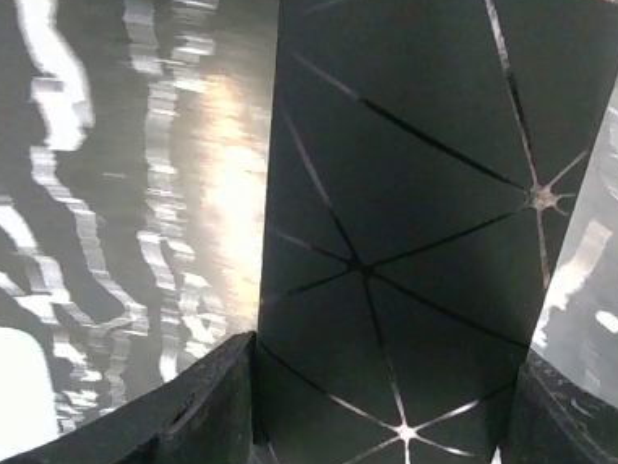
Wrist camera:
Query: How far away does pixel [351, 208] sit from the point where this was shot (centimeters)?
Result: Depth: 11.6 cm.
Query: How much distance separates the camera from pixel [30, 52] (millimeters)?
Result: Estimated at 213 mm.
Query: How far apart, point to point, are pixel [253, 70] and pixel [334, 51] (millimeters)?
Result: The distance is about 106 mm.
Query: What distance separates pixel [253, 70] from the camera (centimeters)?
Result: The depth is 20.9 cm.
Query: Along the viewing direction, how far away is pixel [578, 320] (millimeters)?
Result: About 228 mm from the camera.
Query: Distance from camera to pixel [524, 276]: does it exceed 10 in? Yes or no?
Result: no
